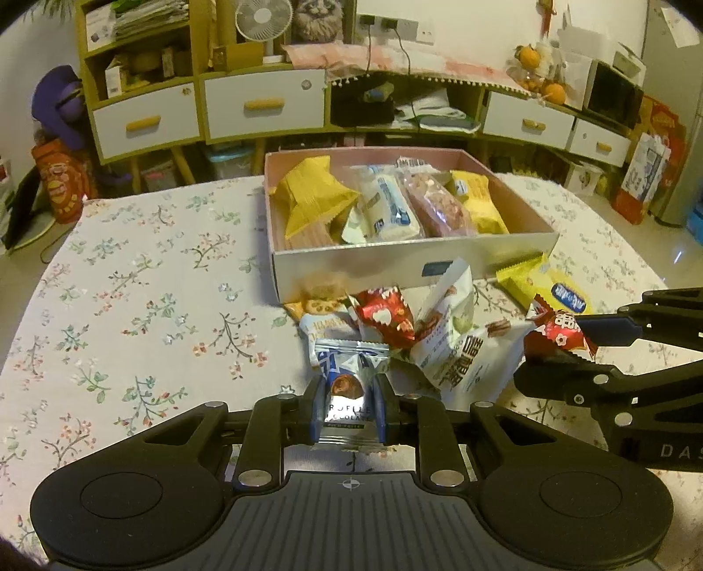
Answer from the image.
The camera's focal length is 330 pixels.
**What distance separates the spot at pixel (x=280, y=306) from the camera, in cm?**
24.5 centimetres

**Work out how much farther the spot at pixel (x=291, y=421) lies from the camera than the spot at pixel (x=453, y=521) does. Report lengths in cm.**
5.0 centimetres

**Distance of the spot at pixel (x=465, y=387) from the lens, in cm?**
16.3 centimetres

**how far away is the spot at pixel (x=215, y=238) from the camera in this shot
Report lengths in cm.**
30.1 centimetres

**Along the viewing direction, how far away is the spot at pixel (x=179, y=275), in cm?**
26.3 centimetres

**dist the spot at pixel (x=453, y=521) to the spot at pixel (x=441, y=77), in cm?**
116.9 centimetres

